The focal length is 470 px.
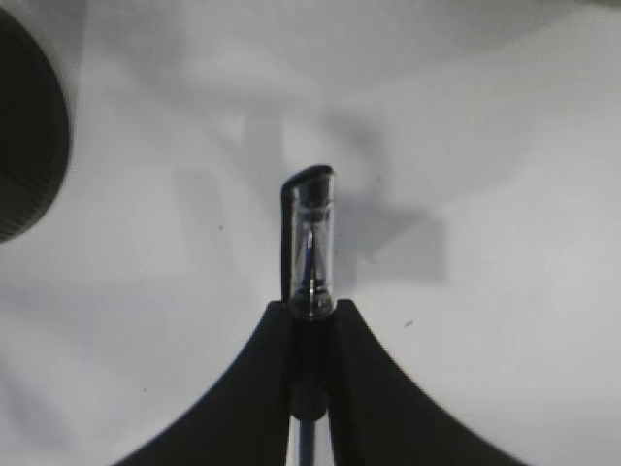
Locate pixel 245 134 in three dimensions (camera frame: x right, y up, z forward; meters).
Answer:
(-0.020, 0.024, 0.143)

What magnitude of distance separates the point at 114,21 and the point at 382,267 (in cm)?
10.8

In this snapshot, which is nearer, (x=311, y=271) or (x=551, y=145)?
(x=311, y=271)

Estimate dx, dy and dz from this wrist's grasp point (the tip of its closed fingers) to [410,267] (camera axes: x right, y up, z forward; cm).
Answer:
(3.2, 0.9, 2.5)

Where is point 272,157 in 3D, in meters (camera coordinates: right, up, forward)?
(-0.012, 0.017, 0.144)

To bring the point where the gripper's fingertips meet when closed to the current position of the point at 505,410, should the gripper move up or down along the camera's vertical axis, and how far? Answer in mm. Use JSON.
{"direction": "down", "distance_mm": 37}

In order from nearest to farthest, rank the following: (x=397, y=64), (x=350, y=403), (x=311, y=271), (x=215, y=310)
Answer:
(x=350, y=403)
(x=311, y=271)
(x=397, y=64)
(x=215, y=310)

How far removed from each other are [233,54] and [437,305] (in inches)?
3.83

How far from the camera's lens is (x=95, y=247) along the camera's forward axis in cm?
15.5

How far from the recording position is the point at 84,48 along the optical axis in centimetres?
14.3

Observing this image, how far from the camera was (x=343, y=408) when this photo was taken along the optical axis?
0.085 metres

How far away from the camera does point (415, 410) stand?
0.072 metres

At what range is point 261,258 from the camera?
151 mm

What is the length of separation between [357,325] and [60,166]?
104 mm

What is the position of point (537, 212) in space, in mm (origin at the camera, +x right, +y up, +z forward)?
(66, 1, 140)

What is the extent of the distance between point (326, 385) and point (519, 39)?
10.4 centimetres

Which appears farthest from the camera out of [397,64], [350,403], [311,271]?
[397,64]

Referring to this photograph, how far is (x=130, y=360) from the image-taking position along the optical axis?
0.162 m

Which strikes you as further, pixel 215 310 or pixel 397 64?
pixel 215 310

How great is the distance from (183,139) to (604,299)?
0.443ft

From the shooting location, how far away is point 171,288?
6.12 inches

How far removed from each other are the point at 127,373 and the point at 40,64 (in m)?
0.102

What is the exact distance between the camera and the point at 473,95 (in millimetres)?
135

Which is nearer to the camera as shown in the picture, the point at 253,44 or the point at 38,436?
the point at 253,44

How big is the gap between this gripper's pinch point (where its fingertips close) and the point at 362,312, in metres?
0.035

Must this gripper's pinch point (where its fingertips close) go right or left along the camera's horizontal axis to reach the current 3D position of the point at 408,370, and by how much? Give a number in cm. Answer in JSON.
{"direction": "right", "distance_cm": 3.2}

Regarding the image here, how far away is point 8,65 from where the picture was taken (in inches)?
5.04
